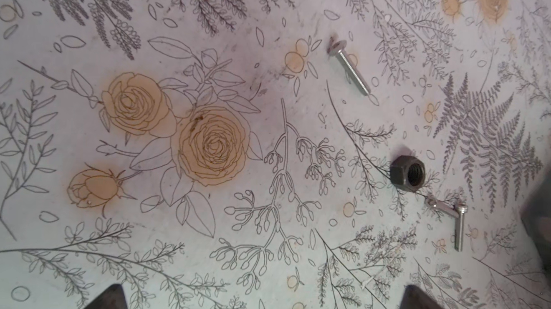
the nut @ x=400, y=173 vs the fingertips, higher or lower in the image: Higher.
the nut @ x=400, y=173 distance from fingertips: 12.9 centimetres.
